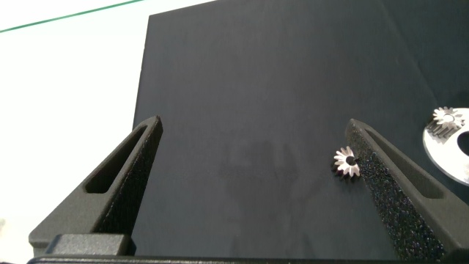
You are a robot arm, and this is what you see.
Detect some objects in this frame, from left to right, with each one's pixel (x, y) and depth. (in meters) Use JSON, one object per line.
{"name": "small metal gear", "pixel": [345, 163], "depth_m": 0.368}
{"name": "small metal gear", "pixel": [445, 122], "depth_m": 0.363}

